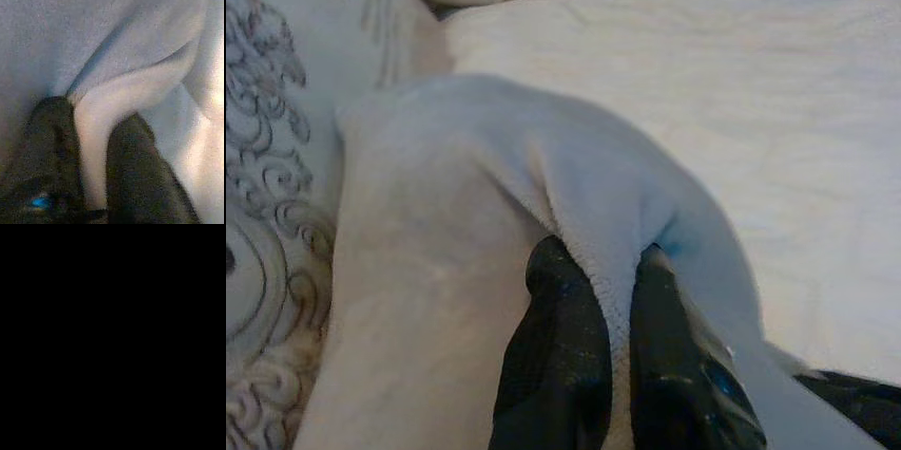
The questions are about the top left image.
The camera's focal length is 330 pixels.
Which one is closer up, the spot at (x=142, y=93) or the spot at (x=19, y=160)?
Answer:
the spot at (x=19, y=160)
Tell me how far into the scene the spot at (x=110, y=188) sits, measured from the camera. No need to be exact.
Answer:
72 mm
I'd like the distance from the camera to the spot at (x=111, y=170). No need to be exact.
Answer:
73 mm
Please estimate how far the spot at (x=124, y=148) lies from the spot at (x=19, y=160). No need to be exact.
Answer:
23 mm
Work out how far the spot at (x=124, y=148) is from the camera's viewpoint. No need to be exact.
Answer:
75 mm
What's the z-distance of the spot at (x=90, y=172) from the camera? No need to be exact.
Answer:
74 mm
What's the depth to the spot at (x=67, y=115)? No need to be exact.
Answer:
81 mm
